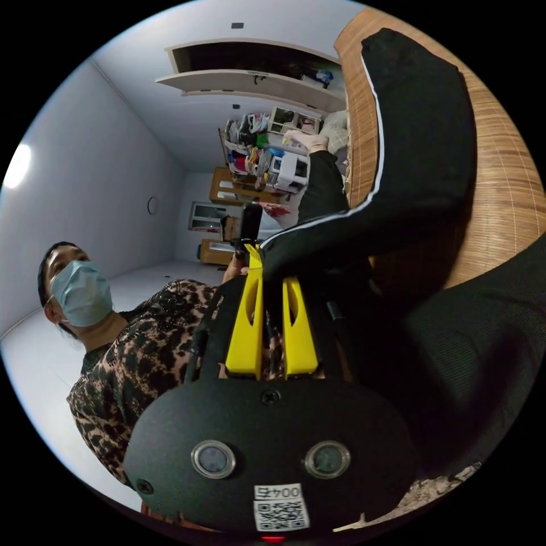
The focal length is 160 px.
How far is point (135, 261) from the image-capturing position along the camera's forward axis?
2.735 m

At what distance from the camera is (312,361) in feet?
0.205

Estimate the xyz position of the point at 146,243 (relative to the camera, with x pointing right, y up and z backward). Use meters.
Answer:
(-3.130, 0.831, -3.079)

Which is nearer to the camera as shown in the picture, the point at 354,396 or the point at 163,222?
the point at 354,396

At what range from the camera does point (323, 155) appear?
1.914ft

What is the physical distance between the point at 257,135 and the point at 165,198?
3225 mm

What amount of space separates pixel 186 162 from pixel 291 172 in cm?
368.8

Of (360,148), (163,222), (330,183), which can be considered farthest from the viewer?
(163,222)

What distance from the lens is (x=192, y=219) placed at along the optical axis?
462.2 cm

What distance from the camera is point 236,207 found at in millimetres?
4588

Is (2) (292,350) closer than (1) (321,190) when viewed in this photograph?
Yes

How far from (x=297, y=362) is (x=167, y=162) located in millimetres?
5080

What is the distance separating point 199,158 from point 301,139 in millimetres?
4282

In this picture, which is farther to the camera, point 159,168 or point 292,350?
point 159,168

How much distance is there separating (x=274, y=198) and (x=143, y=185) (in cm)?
323.5

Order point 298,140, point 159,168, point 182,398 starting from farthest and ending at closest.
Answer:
point 159,168, point 298,140, point 182,398

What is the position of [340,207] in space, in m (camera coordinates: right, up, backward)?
(0.202, 0.217, -0.444)

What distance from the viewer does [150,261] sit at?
337.7cm

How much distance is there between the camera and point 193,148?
2826mm

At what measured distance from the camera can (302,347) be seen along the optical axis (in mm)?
68

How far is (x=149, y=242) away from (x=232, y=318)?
4490 millimetres

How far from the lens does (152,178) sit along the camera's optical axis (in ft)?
8.645

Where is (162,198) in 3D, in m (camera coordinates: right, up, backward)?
(-3.039, 2.132, -3.370)
